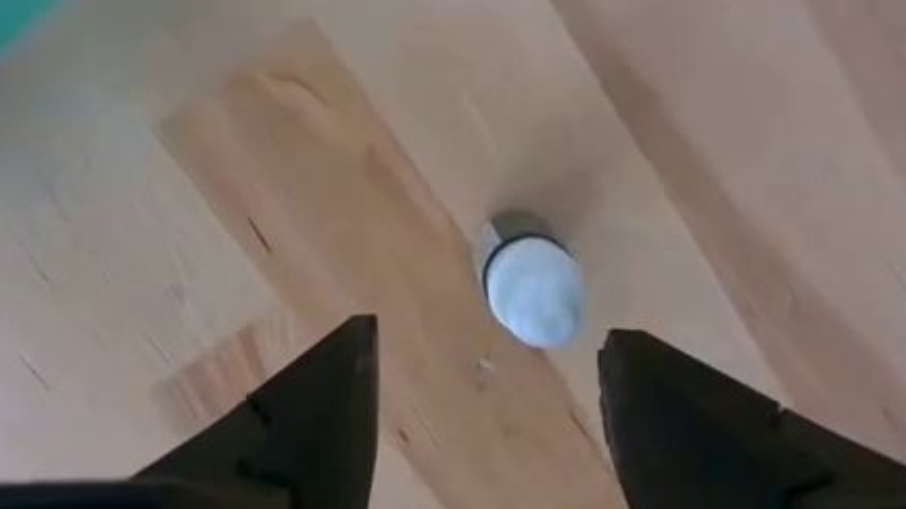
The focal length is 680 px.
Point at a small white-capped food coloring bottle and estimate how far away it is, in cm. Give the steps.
Position in the image: (529, 286)
Opposite edges: (493, 311), (567, 250)
Size in the image = √((567 - 493)² + (311 - 250)²) = 96 px
Real size ≈ 1.8 cm
Depth = focal length · real size / size in the image = 680 · 1.8 / 96 = 12.8 cm
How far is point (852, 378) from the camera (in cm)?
16.8
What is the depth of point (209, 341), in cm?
15.9
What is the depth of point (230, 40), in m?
0.144
